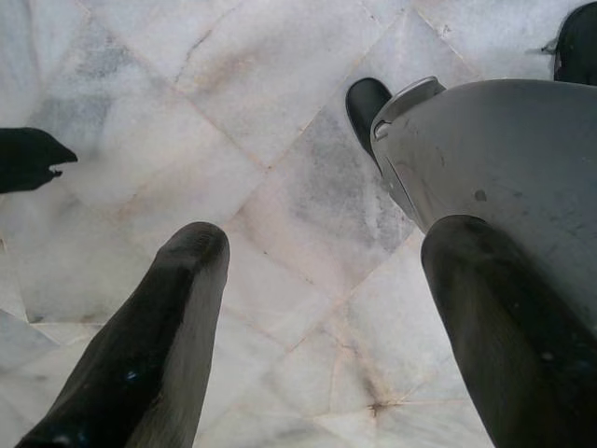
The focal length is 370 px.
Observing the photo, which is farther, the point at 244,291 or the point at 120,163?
the point at 244,291

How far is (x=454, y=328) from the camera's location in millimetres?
83

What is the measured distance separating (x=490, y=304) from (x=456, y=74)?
0.55 meters

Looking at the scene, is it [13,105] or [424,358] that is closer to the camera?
[13,105]

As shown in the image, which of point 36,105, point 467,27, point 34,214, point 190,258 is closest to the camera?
point 190,258

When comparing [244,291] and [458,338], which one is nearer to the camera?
[458,338]

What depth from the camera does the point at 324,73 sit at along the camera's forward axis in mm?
534

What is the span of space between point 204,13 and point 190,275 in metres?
0.55

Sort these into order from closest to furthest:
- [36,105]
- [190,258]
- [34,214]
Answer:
[190,258] < [36,105] < [34,214]

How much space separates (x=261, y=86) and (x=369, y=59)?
0.524 ft

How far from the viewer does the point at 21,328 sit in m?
0.73

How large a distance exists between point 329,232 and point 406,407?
398mm

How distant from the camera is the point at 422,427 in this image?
74.1 cm

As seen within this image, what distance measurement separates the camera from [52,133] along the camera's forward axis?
1.927 feet

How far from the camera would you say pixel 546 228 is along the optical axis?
0.289ft

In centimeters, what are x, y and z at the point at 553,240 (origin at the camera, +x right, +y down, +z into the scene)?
(6.2, 0.4, 9.0)

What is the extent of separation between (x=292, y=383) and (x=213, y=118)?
512 millimetres

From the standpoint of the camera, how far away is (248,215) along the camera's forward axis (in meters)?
0.61

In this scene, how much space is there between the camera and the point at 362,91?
0.52m

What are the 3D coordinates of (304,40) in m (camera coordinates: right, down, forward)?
(0.008, -0.260, 0.522)

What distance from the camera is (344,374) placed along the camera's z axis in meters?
0.71

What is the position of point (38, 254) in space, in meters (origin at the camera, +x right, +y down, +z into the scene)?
(-0.471, 0.054, 0.666)

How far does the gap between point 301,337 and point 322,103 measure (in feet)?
1.35
